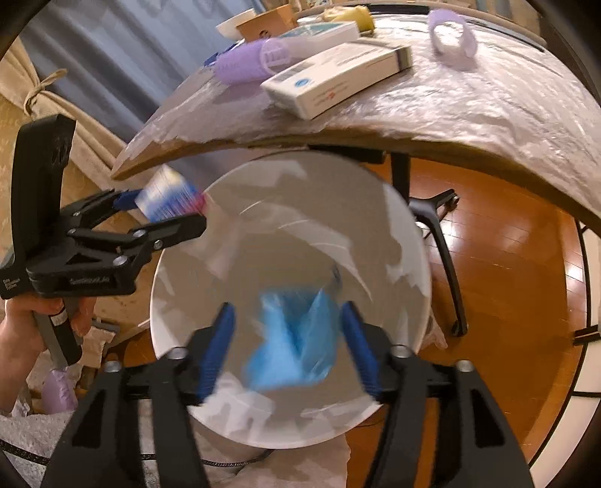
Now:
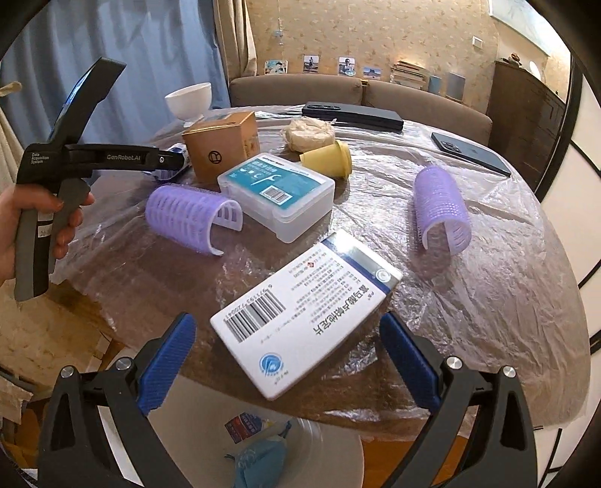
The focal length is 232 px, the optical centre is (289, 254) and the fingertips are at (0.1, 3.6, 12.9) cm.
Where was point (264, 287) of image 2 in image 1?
[301, 62]
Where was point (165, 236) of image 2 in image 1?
[232, 81]
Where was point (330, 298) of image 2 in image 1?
[349, 54]
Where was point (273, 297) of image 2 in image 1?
[307, 62]
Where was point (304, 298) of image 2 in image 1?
[329, 57]
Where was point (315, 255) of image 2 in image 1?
[339, 46]
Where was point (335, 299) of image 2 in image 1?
[353, 54]
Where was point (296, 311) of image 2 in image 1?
[323, 62]
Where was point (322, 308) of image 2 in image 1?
[343, 58]
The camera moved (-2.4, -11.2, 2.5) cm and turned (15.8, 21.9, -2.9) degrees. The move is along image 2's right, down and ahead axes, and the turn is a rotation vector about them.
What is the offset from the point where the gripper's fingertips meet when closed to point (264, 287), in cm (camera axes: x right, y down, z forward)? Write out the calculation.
Match in image 1: (301, 62)
Lens distortion: too large to triangulate
Estimated depth ≈ 11.9 cm
Right of the camera = (x − centre x) × depth ÷ focal length = (264 − 289) × 11.9 ÷ 232 = -1.3 cm
Down from the camera = (y − centre y) × depth ÷ focal length = (287 − 254) × 11.9 ÷ 232 = 1.7 cm
Offset = (right, down, depth) − fingertips = (-1.3, 1.7, 11.9) − (0.1, 3.6, 12.9) = (-1.4, -1.9, -1.0) cm
If I closed now, would that point be between the fingertips? no
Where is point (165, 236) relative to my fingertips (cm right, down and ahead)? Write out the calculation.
Match in image 1: (232, 81)
Lens distortion: too large to triangulate
Estimated depth ≈ 15.9 cm
Right of the camera ≈ -9.5 cm
Down from the camera ≈ -1.4 cm
Offset = (right, down, depth) − fingertips = (-9.5, -1.4, 15.9) − (0.1, 3.6, 12.9) = (-9.6, -5.0, 3.0) cm
If I closed now, would that point be between the fingertips? no
